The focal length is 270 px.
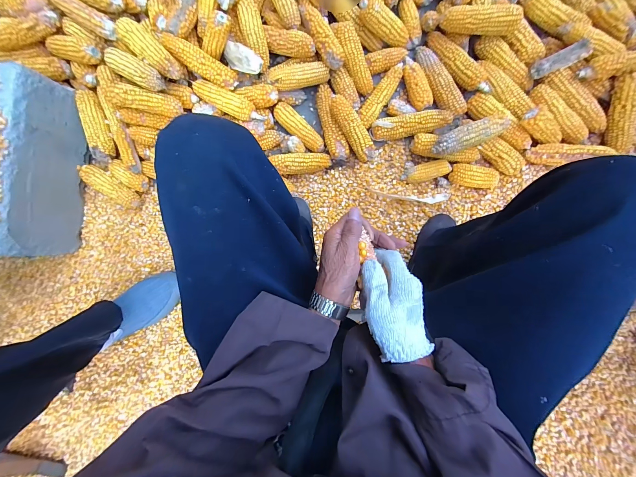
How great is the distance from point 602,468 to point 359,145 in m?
0.93

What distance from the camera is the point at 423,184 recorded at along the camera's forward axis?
651mm

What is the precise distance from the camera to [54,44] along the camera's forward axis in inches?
25.37

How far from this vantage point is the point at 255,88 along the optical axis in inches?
24.21

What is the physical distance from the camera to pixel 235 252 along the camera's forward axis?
0.27 meters

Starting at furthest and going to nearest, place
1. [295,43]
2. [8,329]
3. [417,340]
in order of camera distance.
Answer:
[8,329] → [295,43] → [417,340]

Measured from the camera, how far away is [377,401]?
26.9cm

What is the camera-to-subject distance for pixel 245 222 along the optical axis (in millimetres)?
272

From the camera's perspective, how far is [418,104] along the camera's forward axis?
25.37 inches

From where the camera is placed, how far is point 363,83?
0.65 m

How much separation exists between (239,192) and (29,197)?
25.01 inches

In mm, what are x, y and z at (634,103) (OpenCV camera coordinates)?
(656, -279, 565)

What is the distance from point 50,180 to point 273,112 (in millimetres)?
536

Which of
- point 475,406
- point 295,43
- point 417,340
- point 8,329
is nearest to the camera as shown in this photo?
point 475,406

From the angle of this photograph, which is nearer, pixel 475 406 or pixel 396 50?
pixel 475 406

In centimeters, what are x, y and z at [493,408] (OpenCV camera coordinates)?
(16.3, 15.8, 25.3)

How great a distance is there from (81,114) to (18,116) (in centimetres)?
11.7

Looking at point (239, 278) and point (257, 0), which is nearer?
point (239, 278)

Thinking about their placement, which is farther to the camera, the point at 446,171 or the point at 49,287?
the point at 49,287

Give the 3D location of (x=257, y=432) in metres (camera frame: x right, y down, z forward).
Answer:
(-0.060, 0.192, 0.270)

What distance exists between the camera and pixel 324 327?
0.28 m

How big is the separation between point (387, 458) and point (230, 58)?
0.76 m

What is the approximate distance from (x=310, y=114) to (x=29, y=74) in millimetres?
596
